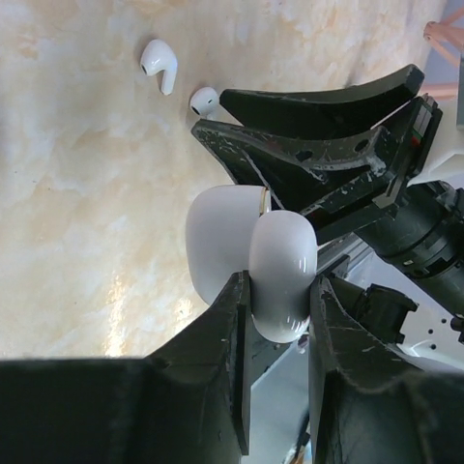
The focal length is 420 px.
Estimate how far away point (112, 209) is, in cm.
23.5
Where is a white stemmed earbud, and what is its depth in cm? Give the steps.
Pixel: (157, 60)
Edge pixels: (146, 47), (174, 79)
Size in pixels = sqrt((174 - 146)^2 + (79 - 47)^2) = 43 px
True size: about 2.1 cm
Distance = focal length * true size / size in pixels = 420 * 2.1 / 43 = 20.5 cm
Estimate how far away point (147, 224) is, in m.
0.265
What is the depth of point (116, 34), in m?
0.196
